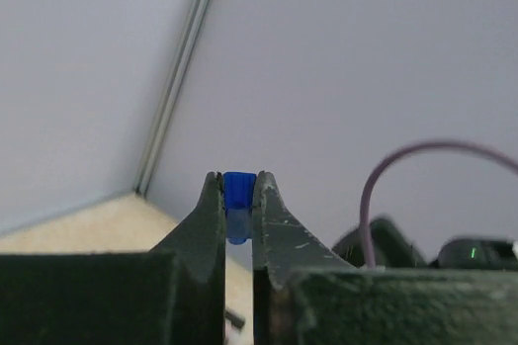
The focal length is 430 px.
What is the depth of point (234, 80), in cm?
88.3
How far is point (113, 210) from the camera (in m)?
0.861
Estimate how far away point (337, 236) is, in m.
0.814
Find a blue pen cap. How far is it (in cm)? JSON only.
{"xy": [238, 181], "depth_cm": 13.4}
